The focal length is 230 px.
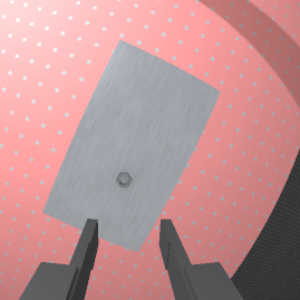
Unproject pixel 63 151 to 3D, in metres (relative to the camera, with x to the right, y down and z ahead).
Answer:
(-0.159, 0.002, 0.401)

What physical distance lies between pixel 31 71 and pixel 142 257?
1.431ft

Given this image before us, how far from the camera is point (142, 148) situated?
0.421 m

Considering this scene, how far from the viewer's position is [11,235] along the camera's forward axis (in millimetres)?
411

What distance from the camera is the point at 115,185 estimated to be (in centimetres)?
42.5

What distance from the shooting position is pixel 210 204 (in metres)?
0.459

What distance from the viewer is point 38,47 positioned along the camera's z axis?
36.4 cm

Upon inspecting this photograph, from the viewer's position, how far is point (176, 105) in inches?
16.44

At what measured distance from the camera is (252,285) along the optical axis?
5.418 ft

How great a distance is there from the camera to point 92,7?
14.44 inches

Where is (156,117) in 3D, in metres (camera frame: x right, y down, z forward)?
(0.012, -0.059, 0.416)

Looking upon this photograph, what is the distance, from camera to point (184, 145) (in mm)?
431

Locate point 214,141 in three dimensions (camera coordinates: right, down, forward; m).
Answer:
(0.127, -0.017, 0.439)
